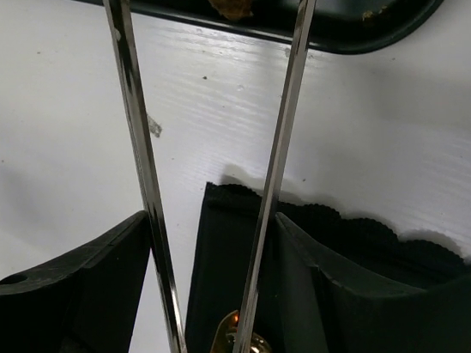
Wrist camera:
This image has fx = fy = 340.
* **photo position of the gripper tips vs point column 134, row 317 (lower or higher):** Higher
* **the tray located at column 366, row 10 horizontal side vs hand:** Right
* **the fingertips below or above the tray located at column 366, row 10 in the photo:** Below
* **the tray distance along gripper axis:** 8.7 cm
